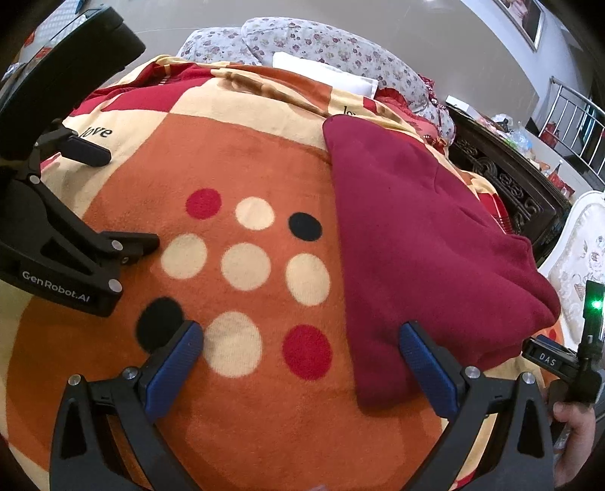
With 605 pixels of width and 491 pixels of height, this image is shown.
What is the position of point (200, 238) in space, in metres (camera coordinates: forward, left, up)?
(0.142, 0.065, 0.010)

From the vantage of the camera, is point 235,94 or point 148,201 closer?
point 148,201

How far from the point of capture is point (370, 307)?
117 millimetres

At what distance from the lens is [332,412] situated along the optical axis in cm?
10.0

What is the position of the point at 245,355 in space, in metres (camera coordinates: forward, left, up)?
(0.107, 0.028, -0.051)

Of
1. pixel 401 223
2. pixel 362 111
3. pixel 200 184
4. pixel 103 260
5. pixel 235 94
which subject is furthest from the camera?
pixel 362 111

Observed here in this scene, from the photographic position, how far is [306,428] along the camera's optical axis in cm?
9.1

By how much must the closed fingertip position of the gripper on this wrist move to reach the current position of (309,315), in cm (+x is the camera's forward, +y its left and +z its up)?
(0.5, -0.5, -0.1)

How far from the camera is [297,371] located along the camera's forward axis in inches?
4.36

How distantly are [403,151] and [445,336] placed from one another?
0.647ft

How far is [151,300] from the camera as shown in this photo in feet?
0.35

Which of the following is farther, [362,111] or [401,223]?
[362,111]

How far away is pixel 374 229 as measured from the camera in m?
0.14

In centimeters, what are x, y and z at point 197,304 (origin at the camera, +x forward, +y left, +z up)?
(11.5, 5.5, -2.7)

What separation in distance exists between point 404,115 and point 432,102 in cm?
29.8

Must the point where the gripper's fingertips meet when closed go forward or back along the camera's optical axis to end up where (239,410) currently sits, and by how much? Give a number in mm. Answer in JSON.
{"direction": "back", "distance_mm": 42}

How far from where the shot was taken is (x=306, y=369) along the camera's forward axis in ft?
0.37

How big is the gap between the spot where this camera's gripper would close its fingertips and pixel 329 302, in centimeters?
2.4

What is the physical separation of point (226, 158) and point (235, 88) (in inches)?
8.08

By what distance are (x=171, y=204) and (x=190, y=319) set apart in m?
0.09

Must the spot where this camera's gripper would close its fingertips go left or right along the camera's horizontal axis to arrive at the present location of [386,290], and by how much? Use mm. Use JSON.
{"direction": "right", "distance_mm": 46}

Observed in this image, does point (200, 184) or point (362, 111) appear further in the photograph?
point (362, 111)

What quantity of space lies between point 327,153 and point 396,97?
86.9 centimetres

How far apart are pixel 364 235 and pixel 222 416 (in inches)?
4.95

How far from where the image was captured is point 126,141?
16.2 cm

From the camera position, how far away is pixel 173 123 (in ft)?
0.64

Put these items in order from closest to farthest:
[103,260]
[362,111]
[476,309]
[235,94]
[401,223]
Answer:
[103,260] < [476,309] < [401,223] < [235,94] < [362,111]
